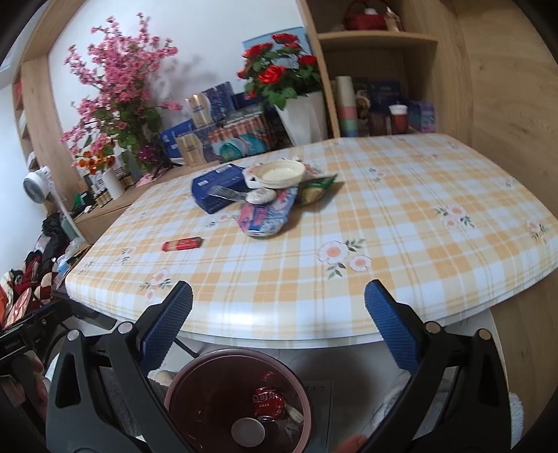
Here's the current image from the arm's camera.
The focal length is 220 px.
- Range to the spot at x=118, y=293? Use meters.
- The spot at x=118, y=293 sits about 0.290 m away.
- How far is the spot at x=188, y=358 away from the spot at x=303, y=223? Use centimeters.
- The distance is about 71.8 cm.
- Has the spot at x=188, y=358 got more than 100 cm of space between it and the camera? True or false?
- False.
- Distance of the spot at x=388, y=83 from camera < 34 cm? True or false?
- False.
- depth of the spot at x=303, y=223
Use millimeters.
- Roughly 326 mm.
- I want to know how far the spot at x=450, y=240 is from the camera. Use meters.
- Roughly 0.213 m.
